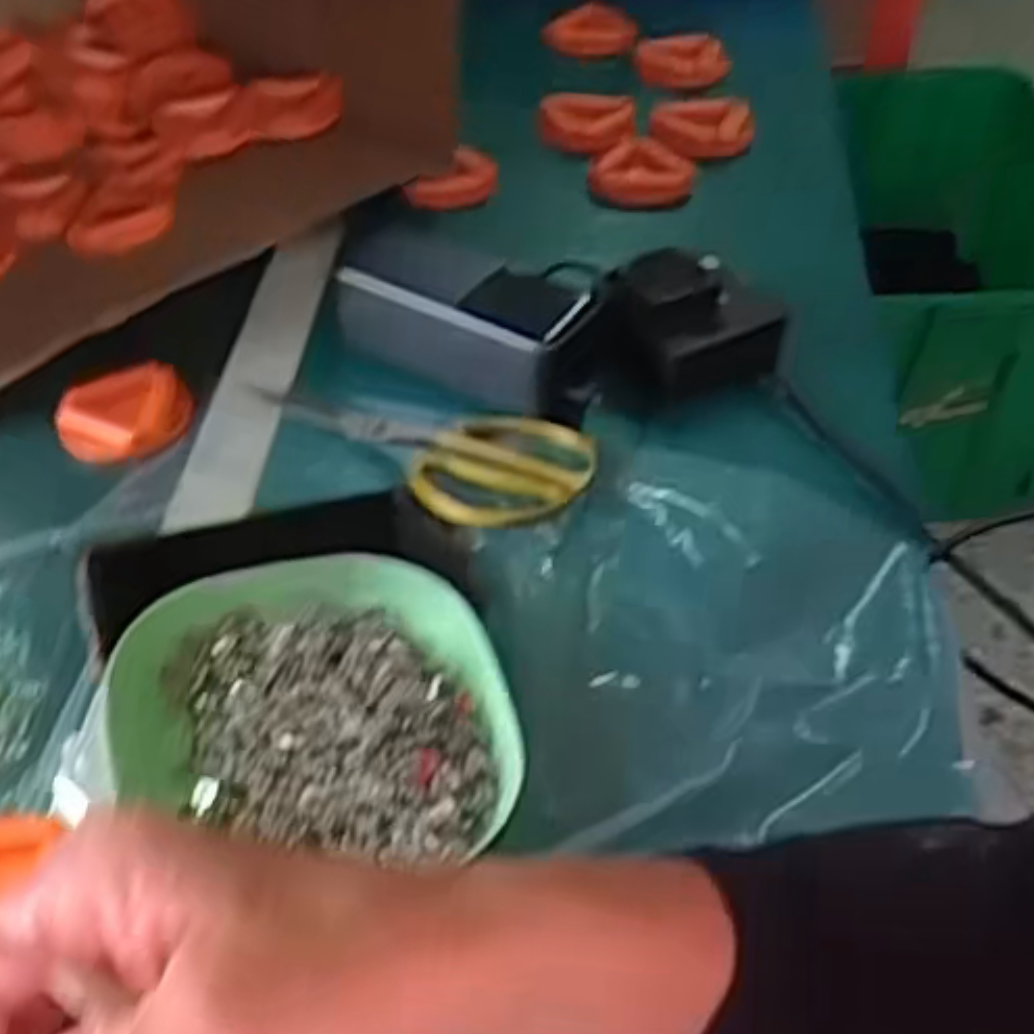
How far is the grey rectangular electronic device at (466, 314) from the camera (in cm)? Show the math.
Edges: (334, 277), (594, 366)
Physical size ≈ 13.6 cm
Apparent size = √((594 − 334)² + (366 − 277)²) = 275 px
Focal length ≈ 1210 px
Distance from the camera = focal length × physical size / apparent size = 1210 × 13.6 / 275 = 59.8 cm
